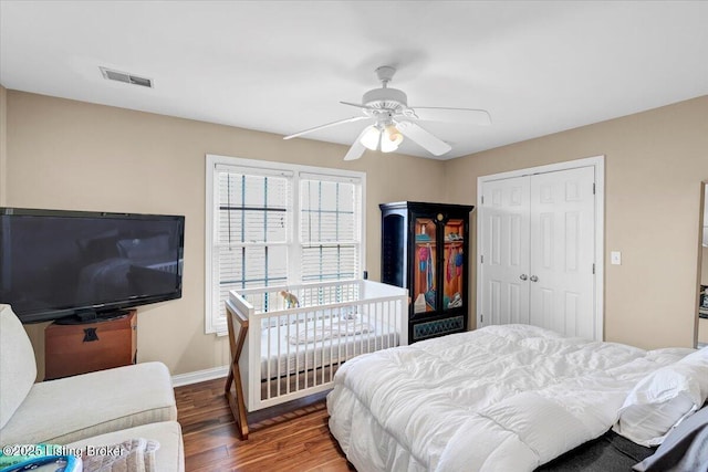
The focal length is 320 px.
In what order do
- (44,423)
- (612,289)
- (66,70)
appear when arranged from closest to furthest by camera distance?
1. (44,423)
2. (66,70)
3. (612,289)

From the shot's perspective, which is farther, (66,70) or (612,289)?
(612,289)

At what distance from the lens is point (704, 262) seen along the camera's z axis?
7.88 ft

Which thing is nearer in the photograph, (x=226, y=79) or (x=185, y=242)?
(x=226, y=79)

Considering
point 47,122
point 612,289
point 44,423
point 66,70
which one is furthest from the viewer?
point 612,289

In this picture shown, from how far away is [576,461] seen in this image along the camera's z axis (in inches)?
45.7

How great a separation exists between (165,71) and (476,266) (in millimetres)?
3751

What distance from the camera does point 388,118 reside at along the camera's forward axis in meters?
2.05

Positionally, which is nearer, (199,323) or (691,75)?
(691,75)

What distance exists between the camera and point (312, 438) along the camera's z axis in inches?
84.8

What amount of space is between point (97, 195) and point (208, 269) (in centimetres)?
104

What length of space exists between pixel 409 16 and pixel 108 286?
267 cm

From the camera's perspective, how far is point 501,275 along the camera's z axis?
3846 millimetres

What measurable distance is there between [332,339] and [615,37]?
257 centimetres

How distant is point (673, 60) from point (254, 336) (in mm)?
3085

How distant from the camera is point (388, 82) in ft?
7.09

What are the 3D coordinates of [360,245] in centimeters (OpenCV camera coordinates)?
(7, 12, 386)

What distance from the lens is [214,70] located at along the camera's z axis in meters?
2.06

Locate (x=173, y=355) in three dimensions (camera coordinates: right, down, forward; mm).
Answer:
(-1619, 1069, 2908)

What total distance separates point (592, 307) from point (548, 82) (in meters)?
2.13

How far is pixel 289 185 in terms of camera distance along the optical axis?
3.44m

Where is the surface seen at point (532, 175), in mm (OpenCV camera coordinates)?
(1930, -657, 3510)

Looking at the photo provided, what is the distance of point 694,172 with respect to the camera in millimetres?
2473
